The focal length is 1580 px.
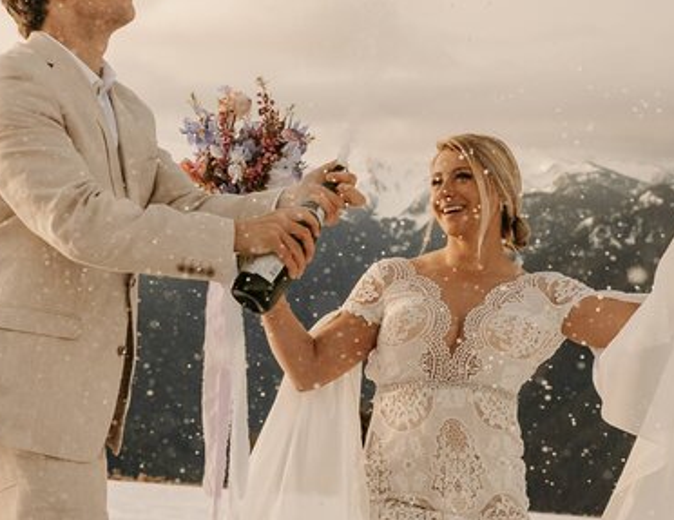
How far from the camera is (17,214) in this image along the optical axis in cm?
417

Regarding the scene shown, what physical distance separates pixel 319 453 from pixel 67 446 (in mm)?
2198

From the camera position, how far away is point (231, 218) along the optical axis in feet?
15.4

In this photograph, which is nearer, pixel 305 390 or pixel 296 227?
pixel 296 227

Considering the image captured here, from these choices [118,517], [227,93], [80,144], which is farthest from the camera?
[118,517]

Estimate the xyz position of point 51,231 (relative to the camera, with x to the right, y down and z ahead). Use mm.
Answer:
(-730, -75, 4056)

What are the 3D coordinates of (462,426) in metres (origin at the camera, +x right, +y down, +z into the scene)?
(0.48, 0.64, 6.06)

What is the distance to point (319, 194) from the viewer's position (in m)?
4.85

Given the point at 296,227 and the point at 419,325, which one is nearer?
the point at 296,227

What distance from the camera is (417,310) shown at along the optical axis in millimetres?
6198

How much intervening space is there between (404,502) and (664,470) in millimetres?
989

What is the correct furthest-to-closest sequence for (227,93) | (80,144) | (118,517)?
1. (118,517)
2. (227,93)
3. (80,144)

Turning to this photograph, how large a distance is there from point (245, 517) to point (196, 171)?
1505 millimetres

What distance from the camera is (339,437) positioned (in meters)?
6.34

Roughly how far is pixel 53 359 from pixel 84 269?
10.4 inches

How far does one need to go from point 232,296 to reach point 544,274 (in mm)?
1976

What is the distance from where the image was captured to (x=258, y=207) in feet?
16.6

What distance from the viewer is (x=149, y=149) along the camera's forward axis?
4.85 m

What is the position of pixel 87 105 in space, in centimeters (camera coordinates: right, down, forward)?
(-71, -44, 449)

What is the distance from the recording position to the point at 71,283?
432 centimetres

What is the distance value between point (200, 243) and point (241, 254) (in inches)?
9.2

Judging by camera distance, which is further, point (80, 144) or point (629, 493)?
point (629, 493)

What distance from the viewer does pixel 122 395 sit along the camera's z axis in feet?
15.0
